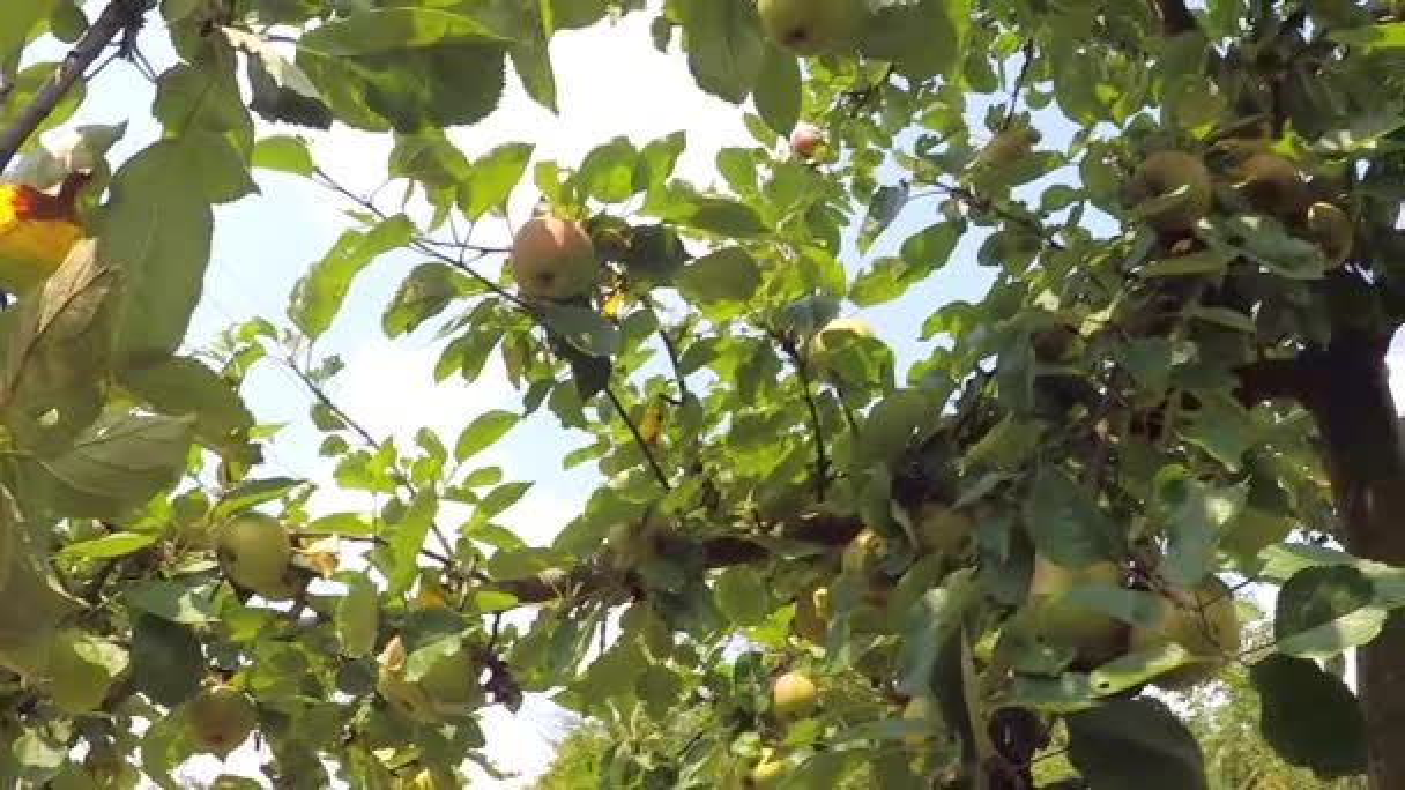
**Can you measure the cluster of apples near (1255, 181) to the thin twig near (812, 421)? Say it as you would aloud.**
Thirty-eight centimetres

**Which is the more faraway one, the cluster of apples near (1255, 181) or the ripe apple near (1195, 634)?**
The cluster of apples

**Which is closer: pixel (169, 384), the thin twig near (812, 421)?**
Pixel (169, 384)

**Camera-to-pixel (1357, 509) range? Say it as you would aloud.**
One hundred eighty-one centimetres

